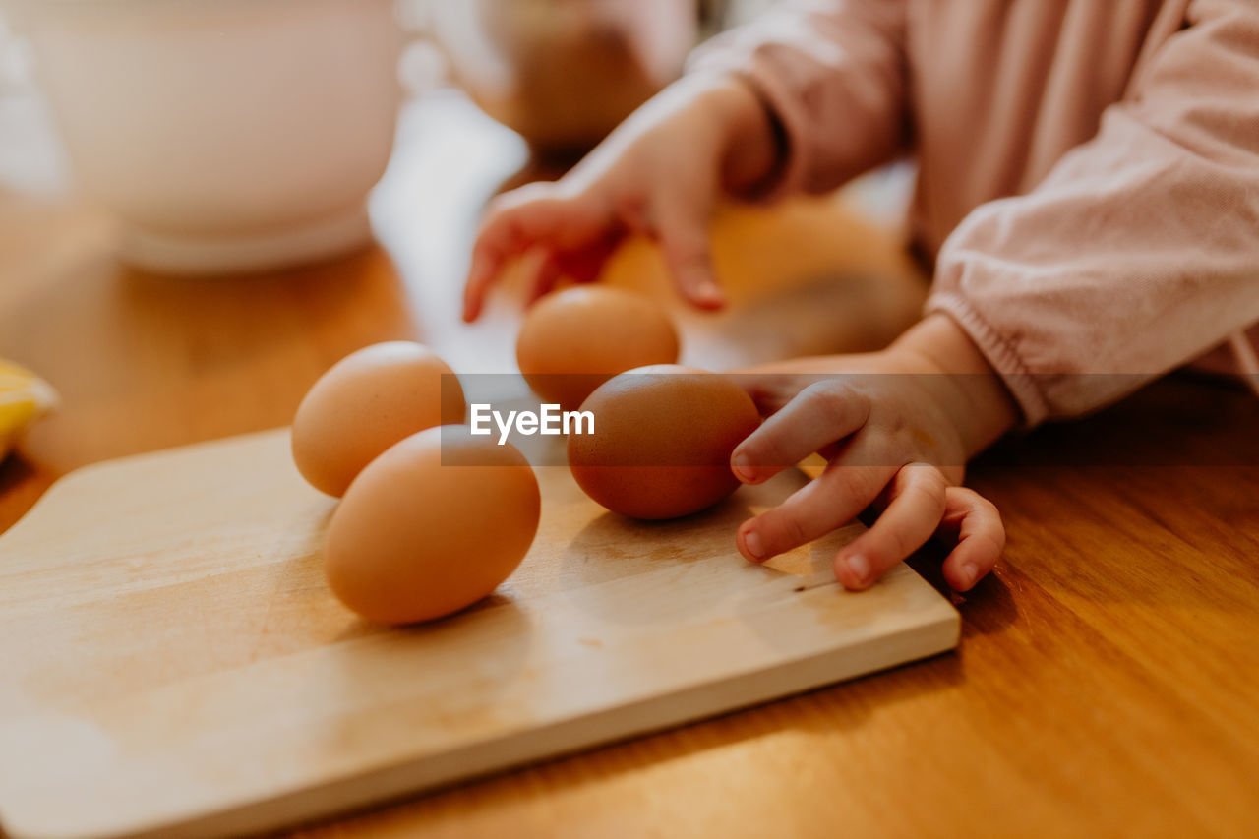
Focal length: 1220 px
the brown egg seen at x=432, y=527 how wide
I need it in centimetres. Number only. -> 4.0
What's the depth to the brown egg seen at x=432, y=527 (centimetres)? Number only. -> 28.2
